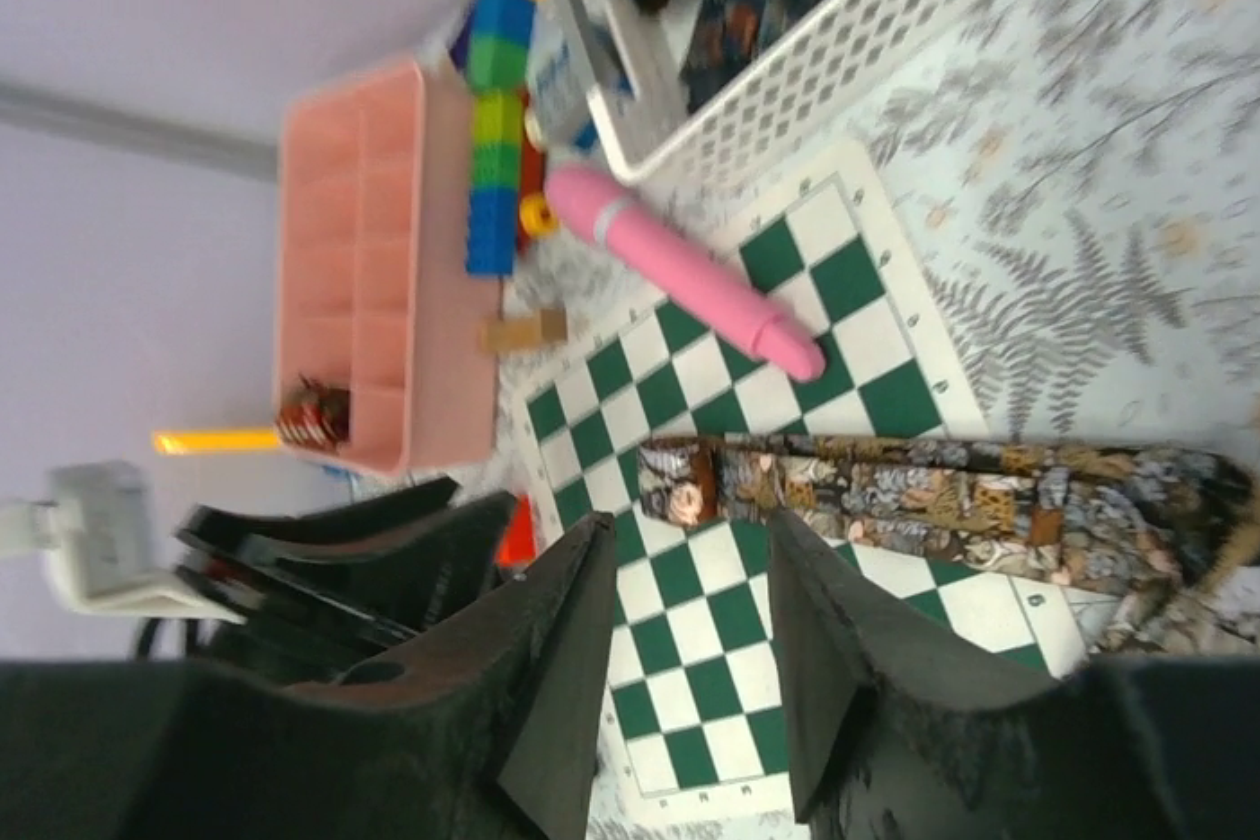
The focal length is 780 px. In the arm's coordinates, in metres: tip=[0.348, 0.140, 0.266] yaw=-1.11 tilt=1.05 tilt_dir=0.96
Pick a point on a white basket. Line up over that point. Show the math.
White basket: at (869, 27)
Going straight down, the gripper lands at: (1061, 468)
Error right in the picture ≈ -0.076 m
Error up in the picture ≈ 0.205 m
Picture right, in the arm's axes = (cos(yaw), sin(yaw)) = (cos(-1.11), sin(-1.11)) = (0.445, -0.896)
Picture up, in the arm's axes = (-sin(yaw), cos(yaw)) = (0.896, 0.445)
Move = error right * picture right + error up * picture up = -0.076 * (0.445, -0.896) + 0.205 * (0.896, 0.445) = (0.150, 0.159) m
Target = tip + move = (0.348, 0.140) + (0.150, 0.159) = (0.498, 0.299) m
Distance to move = sqrt(0.150^2 + 0.159^2) = 0.219 m
Lined up before the move (within 0.02 m)? 0.219 >= 0.02, so no
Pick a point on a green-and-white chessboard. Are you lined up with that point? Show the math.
Green-and-white chessboard: at (646, 378)
Going straight down, the gripper lands at: (1061, 468)
Error right in the picture ≈ -0.263 m
Error up in the picture ≈ 0.051 m
Picture right, in the arm's axes = (cos(yaw), sin(yaw)) = (cos(-1.11), sin(-1.11)) = (0.445, -0.896)
Picture up, in the arm's axes = (-sin(yaw), cos(yaw)) = (0.896, 0.445)
Move = error right * picture right + error up * picture up = -0.263 * (0.445, -0.896) + 0.051 * (0.896, 0.445) = (-0.071, 0.258) m
Target = tip + move = (0.348, 0.140) + (-0.071, 0.258) = (0.277, 0.398) m
Distance to move = sqrt((-0.071)^2 + 0.258^2) = 0.268 m
Lined up (within 0.02 m)? 0.268 >= 0.02, so no
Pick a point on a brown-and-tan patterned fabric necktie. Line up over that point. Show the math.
Brown-and-tan patterned fabric necktie: at (1149, 526)
Going straight down, the gripper lands at: (1061, 468)
Error right in the picture ≈ 0.035 m
Error up in the picture ≈ -0.022 m
Picture right, in the arm's axes = (cos(yaw), sin(yaw)) = (cos(-1.11), sin(-1.11)) = (0.445, -0.896)
Picture up, in the arm's axes = (-sin(yaw), cos(yaw)) = (0.896, 0.445)
Move = error right * picture right + error up * picture up = 0.035 * (0.445, -0.896) + (-0.022) * (0.896, 0.445) = (-0.004, -0.041) m
Target = tip + move = (0.348, 0.140) + (-0.004, -0.041) = (0.344, 0.099) m
Distance to move = sqrt((-0.004)^2 + (-0.041)^2) = 0.041 m
Lined up before the move (within 0.02 m)? 0.041 >= 0.02, so no
